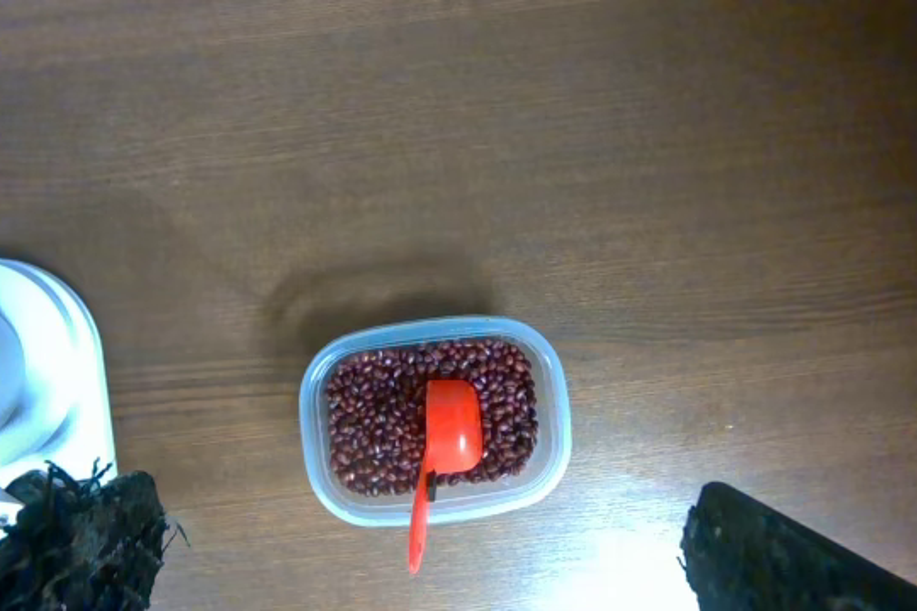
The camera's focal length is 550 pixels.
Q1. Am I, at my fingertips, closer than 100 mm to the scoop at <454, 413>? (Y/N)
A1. N

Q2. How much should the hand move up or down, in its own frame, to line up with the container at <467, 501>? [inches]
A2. down by 6.9

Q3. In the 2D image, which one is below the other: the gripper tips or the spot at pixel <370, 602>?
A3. the spot at pixel <370, 602>

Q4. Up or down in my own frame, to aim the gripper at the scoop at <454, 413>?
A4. down

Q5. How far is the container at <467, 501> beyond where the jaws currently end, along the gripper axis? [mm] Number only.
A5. 182

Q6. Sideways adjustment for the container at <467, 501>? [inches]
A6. right by 0.8

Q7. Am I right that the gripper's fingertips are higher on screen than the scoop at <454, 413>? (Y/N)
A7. N

